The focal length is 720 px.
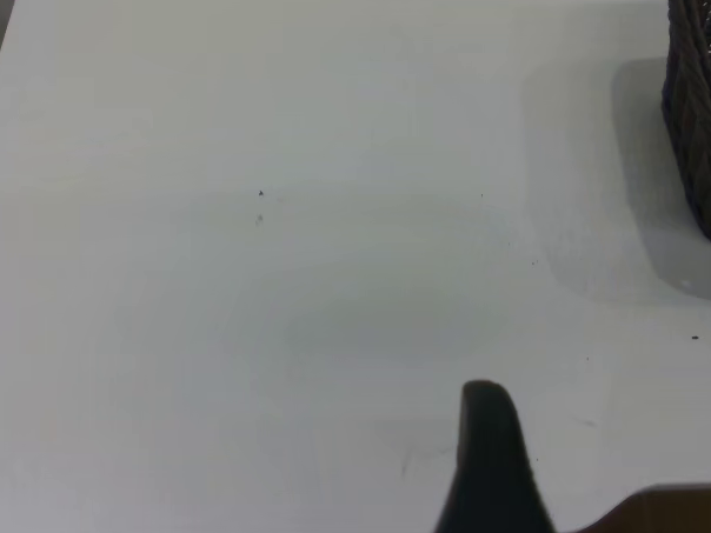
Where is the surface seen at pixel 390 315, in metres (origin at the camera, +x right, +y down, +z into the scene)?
(0.022, 0.032, 0.465)

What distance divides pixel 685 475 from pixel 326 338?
22.5 cm

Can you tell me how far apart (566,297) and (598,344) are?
0.118 ft

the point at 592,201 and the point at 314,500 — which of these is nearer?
the point at 314,500

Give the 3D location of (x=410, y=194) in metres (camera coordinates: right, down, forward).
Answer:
(0.038, -0.051, 0.505)

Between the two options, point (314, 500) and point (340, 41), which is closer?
point (314, 500)

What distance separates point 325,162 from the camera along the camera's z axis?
1.707ft

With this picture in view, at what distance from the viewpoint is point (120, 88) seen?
1.830ft

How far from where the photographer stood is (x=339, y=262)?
0.484 meters

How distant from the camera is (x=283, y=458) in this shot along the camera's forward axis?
0.427m

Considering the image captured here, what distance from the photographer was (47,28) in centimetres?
58.8

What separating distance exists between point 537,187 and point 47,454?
35.8 cm

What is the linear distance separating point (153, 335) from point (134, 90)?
0.205 meters

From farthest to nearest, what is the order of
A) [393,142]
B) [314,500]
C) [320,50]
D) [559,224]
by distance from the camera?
1. [320,50]
2. [393,142]
3. [559,224]
4. [314,500]

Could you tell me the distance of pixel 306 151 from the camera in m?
0.525

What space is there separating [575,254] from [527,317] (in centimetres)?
5.7

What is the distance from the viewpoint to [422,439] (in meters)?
0.428

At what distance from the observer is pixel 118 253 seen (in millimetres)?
494

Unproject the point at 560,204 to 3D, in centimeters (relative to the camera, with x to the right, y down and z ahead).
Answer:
(14.1, -4.3, 49.6)

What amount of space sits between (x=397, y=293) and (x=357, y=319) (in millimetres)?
32

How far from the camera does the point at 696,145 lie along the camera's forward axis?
17.68 inches

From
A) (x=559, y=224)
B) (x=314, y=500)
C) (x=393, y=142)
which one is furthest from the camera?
(x=393, y=142)

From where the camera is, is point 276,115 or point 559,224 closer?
point 559,224
